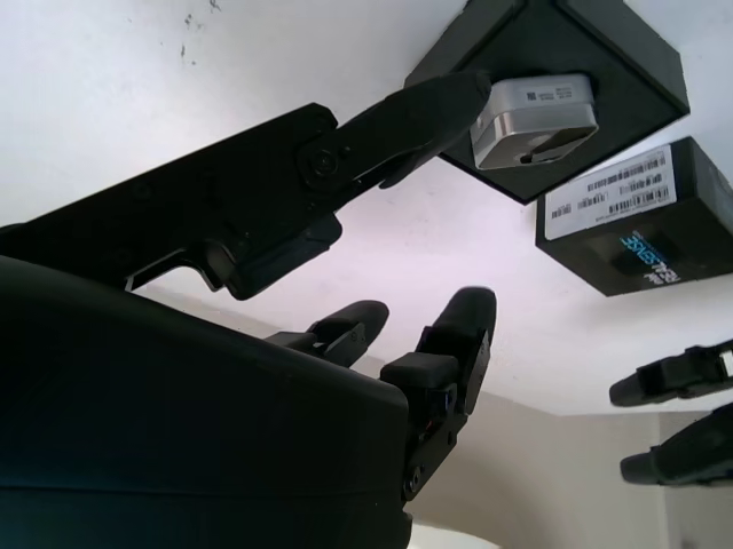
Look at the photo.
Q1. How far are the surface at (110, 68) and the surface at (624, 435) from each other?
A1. 53 inches.

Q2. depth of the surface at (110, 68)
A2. 10 inches.

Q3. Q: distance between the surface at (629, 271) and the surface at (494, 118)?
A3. 7 inches.

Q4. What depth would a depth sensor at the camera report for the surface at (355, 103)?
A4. 10 inches.

